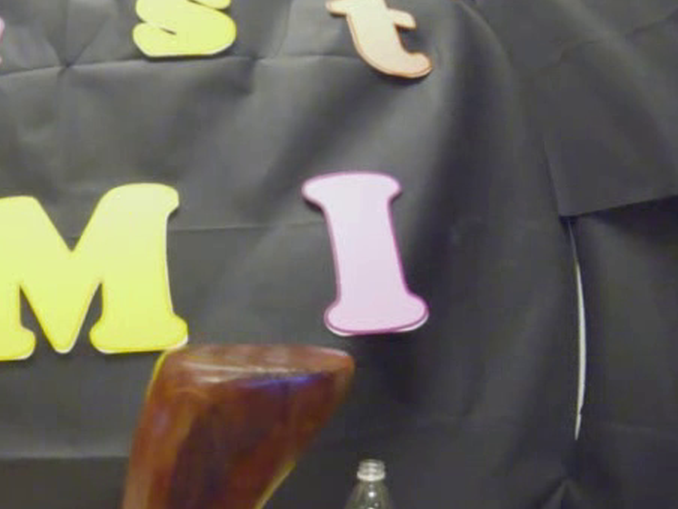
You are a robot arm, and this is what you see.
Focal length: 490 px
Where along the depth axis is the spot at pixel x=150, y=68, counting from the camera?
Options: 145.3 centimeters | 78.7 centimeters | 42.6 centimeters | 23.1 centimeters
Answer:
78.7 centimeters
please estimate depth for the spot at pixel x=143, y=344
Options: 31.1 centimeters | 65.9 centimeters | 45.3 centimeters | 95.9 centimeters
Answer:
65.9 centimeters
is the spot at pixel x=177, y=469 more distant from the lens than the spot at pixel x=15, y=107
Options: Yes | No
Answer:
No
